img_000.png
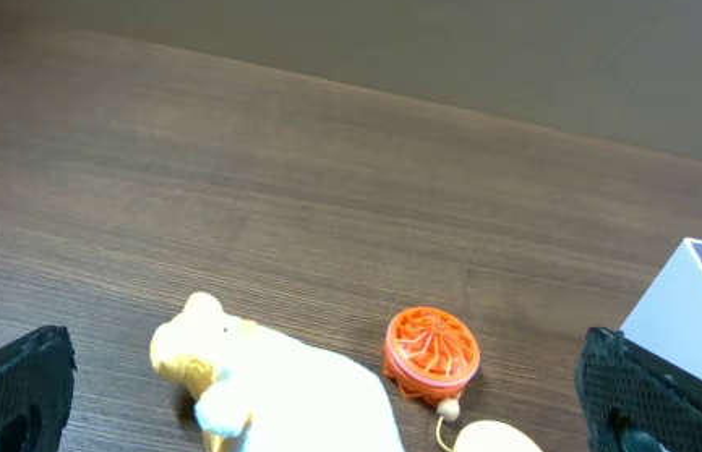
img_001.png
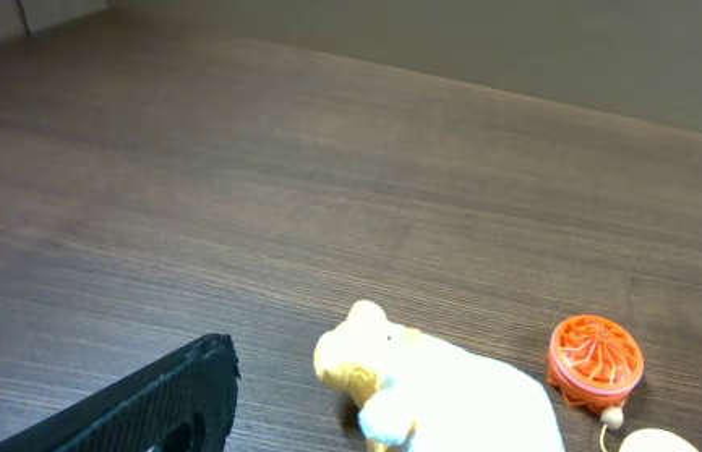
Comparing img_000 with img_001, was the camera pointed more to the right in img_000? Yes.
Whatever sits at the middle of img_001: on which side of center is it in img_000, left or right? Left.
